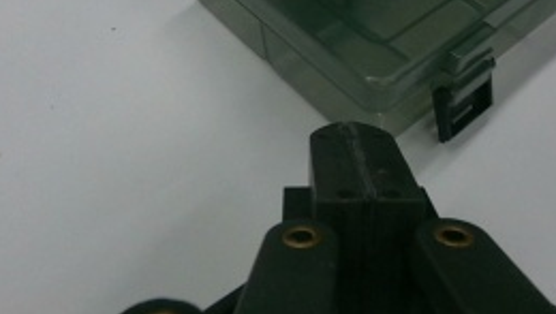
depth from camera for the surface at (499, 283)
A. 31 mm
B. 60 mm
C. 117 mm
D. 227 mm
B.

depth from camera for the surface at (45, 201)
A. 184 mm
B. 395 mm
A.

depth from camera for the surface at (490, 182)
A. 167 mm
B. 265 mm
A.

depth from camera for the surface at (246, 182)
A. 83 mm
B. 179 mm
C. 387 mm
B.

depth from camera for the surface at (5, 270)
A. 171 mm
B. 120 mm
A.

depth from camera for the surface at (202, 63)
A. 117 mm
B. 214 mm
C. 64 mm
B.

